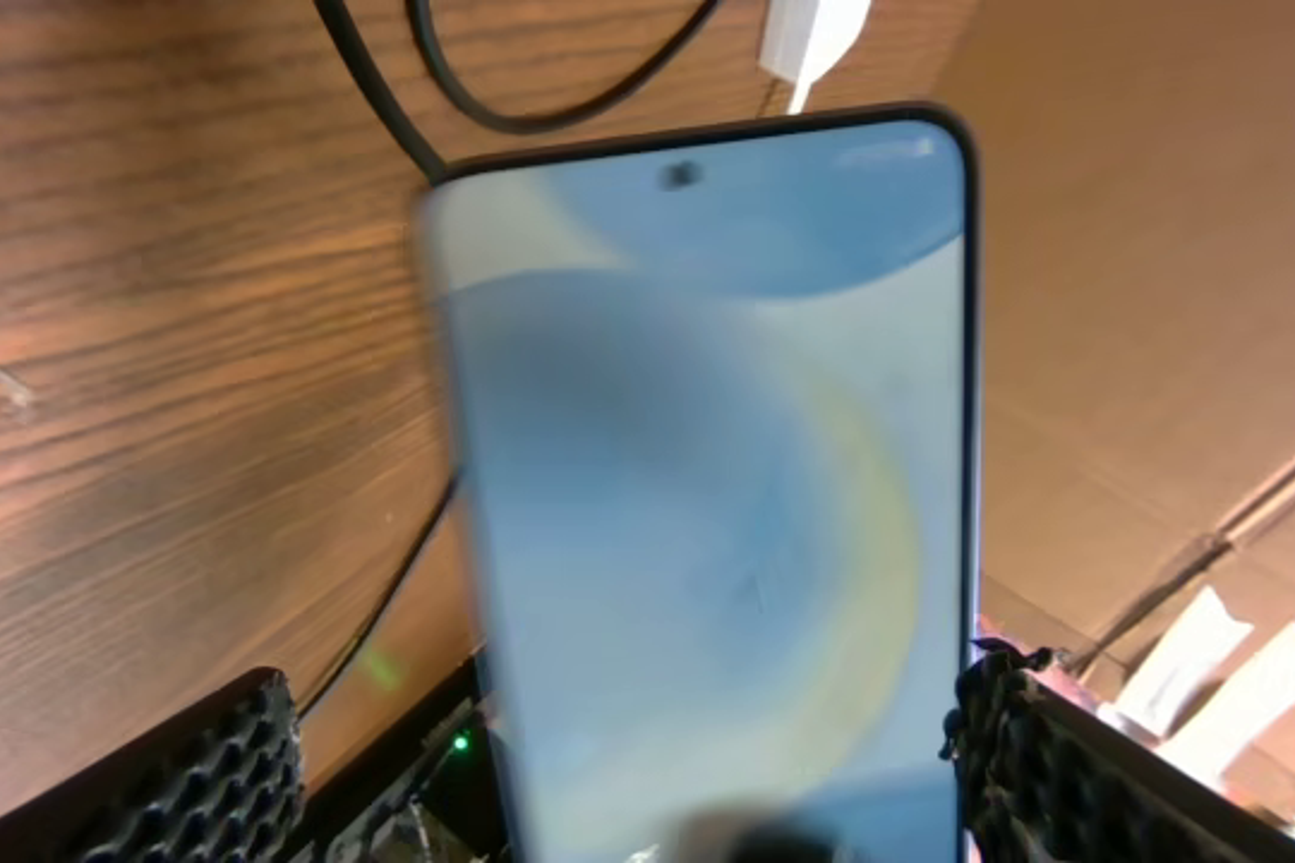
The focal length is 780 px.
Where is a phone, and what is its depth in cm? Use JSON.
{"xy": [706, 284], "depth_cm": 10.9}
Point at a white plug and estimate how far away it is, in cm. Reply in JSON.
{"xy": [790, 51], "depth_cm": 34.2}
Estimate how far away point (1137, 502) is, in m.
0.737
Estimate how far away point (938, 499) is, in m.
0.125
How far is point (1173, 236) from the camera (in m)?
0.639
